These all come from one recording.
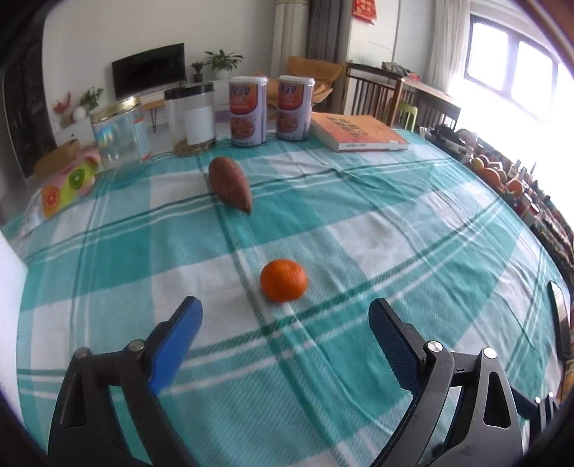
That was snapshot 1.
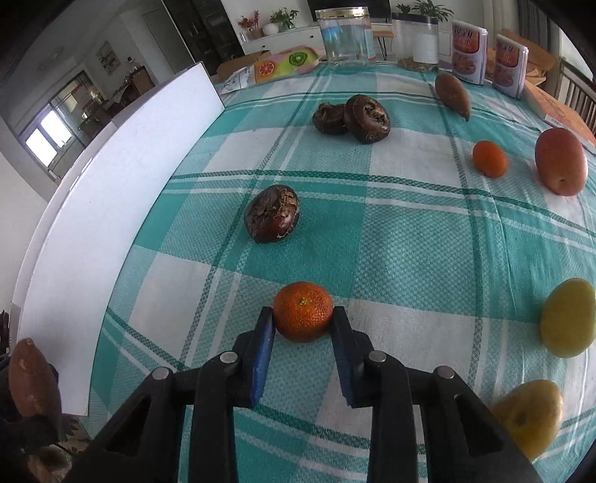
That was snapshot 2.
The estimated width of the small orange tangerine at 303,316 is 3.0 centimetres.
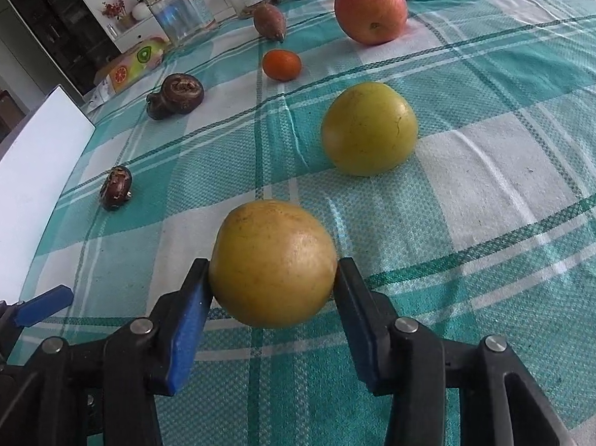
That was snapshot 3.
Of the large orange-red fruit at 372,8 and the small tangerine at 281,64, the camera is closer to the large orange-red fruit.
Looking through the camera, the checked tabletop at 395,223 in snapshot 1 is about 23.8 centimetres away.
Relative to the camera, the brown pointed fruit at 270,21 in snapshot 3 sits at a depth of 33.8 centimetres.
